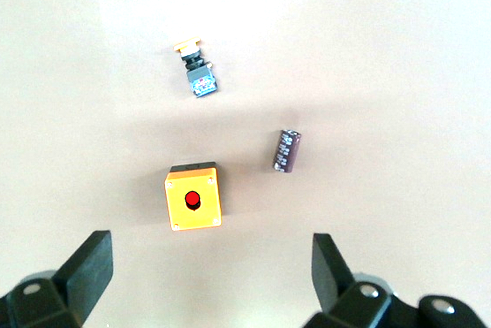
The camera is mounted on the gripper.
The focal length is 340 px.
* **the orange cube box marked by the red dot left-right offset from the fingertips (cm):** 5.1 left
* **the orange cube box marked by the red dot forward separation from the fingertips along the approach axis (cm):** 32.3
